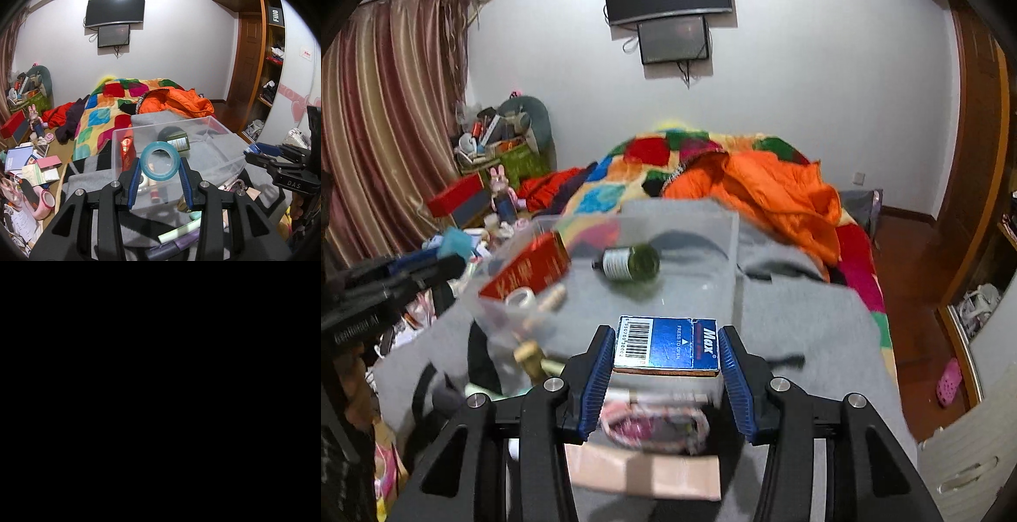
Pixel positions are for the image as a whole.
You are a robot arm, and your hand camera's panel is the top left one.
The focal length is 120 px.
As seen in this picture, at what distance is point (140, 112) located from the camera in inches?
21.61

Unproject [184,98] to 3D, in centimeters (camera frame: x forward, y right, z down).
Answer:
(54.0, 10.7, -14.1)

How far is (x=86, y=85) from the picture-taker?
55.04 inches

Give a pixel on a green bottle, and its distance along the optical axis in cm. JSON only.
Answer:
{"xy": [178, 142], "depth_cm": 27.6}

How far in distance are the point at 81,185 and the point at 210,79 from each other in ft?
7.70

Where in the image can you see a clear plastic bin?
[216,128]

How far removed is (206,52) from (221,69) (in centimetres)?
50.7

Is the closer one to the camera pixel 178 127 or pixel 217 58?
pixel 178 127

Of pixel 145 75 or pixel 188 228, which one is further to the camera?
pixel 145 75

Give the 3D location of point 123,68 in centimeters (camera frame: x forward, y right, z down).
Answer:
(146.1, -50.0, -82.8)

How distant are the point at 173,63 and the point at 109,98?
4.341ft

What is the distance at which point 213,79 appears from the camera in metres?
2.02

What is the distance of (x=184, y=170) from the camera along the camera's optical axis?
97 millimetres

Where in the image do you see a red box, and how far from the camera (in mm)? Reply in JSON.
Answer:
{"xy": [127, 149], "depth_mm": 240}

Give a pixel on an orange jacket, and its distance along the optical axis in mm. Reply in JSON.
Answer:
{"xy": [180, 100], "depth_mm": 531}

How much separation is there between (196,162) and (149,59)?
1.63 m

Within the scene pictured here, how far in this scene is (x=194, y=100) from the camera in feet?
2.23

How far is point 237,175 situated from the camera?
0.744 ft

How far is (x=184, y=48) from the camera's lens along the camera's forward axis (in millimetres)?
1529

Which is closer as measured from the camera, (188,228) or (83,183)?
(188,228)

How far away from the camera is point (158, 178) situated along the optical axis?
0.11m
